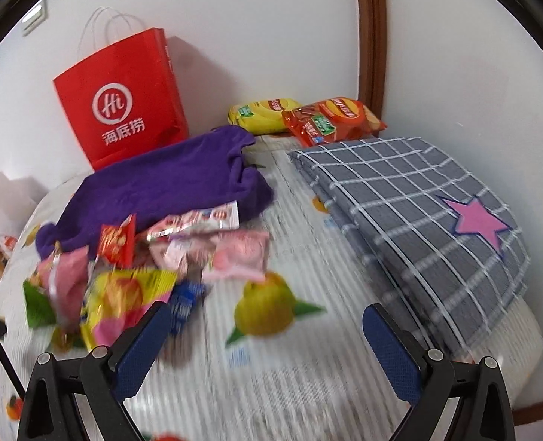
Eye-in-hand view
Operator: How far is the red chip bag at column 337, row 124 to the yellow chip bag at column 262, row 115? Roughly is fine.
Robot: approx 0.15 m
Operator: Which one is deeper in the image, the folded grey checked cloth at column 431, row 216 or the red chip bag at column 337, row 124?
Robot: The red chip bag is deeper.
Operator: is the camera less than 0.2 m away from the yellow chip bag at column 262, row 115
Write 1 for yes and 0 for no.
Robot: 0
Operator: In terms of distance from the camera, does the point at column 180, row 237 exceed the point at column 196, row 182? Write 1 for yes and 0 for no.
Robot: 0
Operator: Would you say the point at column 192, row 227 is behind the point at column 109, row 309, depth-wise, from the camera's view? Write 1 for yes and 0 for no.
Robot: 1
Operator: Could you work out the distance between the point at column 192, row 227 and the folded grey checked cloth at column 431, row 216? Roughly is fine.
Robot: Looks like 0.26 m.
